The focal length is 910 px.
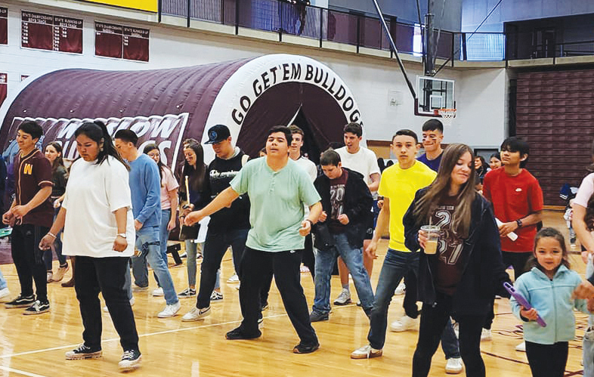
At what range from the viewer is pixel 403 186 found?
682 centimetres

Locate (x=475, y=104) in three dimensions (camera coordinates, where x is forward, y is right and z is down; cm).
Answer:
(2957, 573, -268)

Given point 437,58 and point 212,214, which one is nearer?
point 212,214

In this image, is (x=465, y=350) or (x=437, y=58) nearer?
(x=465, y=350)

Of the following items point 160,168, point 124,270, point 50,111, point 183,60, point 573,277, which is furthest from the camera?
point 183,60

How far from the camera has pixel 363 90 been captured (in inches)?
1052

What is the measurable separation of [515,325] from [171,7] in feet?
52.0

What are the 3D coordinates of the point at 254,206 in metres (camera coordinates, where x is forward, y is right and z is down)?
(6.99, -0.33, 0.14)

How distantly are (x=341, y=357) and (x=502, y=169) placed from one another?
193cm

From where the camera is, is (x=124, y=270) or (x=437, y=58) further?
(x=437, y=58)

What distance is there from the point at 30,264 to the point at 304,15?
1749 centimetres

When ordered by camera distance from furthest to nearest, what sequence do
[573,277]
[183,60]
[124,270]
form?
[183,60] > [124,270] > [573,277]

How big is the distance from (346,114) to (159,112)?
3.46m

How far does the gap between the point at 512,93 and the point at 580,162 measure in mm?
3275

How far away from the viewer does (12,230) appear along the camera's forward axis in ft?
27.3

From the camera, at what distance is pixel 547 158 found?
28125 millimetres

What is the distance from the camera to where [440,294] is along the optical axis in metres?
4.86

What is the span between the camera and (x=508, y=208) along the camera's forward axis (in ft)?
23.1

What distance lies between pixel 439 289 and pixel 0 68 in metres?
16.7

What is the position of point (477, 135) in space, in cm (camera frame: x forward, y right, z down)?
(2970, 581, -170)

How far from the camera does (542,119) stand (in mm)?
28268

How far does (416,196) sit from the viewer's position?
519 centimetres

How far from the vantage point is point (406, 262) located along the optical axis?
248 inches
